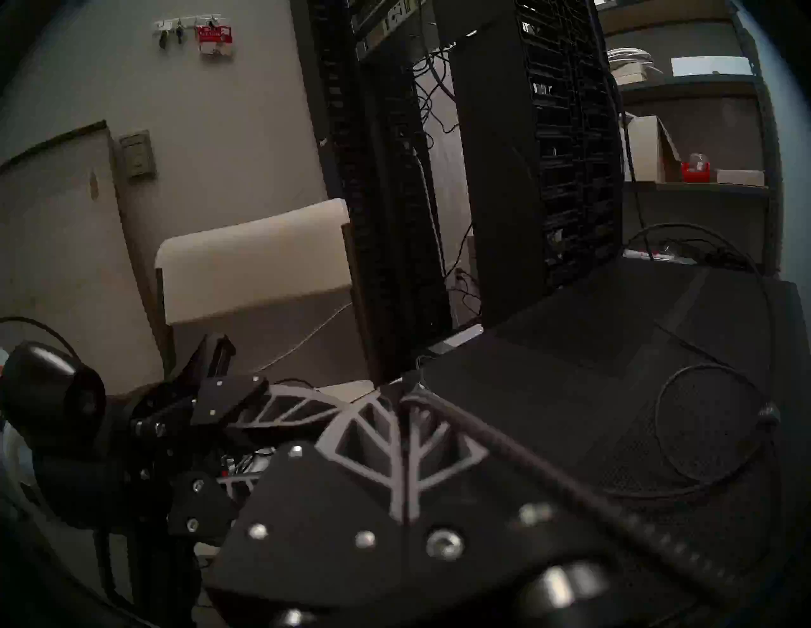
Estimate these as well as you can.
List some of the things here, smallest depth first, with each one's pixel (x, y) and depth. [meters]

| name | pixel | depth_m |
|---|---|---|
| black server rack | [539, 126] | 0.403 |
| black cable | [614, 94] | 0.476 |
| black server rack | [366, 121] | 0.904 |
| white cardboard box | [655, 158] | 0.939 |

